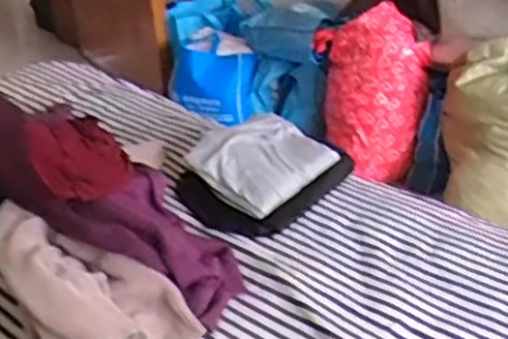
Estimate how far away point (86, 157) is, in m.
1.014
